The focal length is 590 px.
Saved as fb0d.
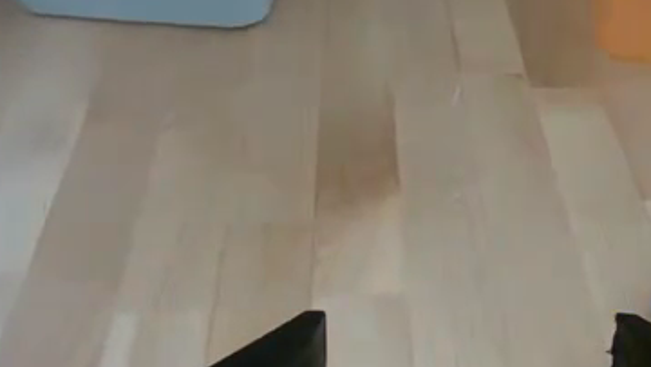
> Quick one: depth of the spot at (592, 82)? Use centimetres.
38.7
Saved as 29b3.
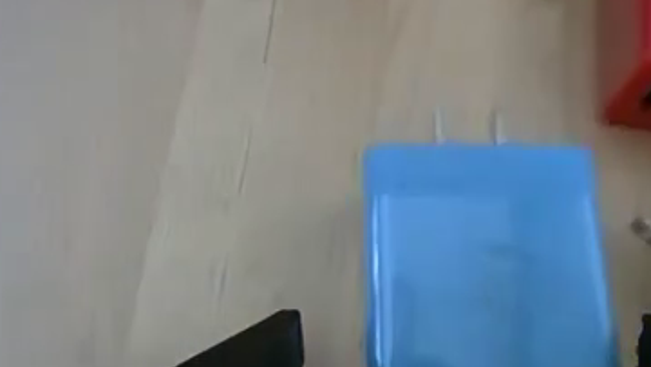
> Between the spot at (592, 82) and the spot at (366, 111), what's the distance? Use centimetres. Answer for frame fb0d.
15.9
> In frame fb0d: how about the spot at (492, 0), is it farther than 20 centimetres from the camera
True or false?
True
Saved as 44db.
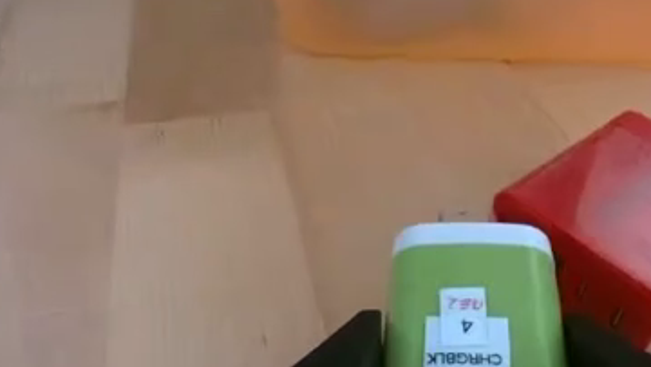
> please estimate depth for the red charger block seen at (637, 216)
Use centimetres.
11.9
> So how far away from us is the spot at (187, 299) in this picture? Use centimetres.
14.3
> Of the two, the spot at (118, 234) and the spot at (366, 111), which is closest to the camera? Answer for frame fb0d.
spot at (118, 234)
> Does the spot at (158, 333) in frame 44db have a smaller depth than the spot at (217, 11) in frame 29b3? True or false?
True
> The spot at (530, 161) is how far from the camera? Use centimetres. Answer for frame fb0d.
34.1
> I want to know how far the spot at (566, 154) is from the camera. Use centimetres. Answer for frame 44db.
13.6
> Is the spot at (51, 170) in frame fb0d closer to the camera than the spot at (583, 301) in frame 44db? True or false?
False
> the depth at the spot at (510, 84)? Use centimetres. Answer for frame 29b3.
14.7
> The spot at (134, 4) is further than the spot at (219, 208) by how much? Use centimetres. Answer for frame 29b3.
2.4
